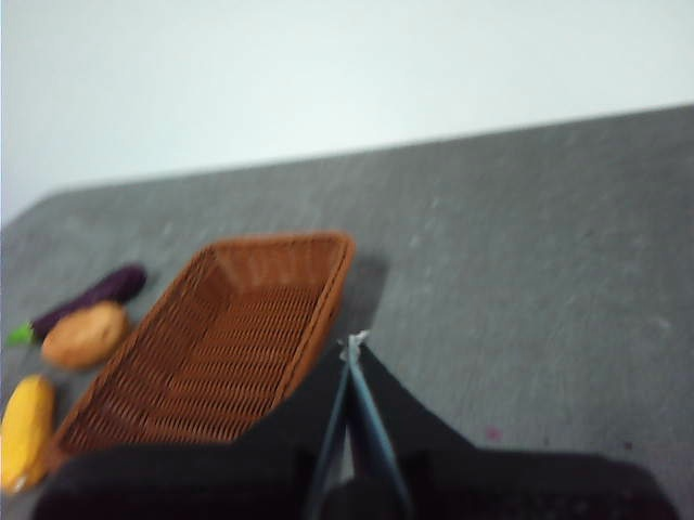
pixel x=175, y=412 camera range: 17.6 inches
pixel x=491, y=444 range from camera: 14.2 inches
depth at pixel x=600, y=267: 18.4 inches
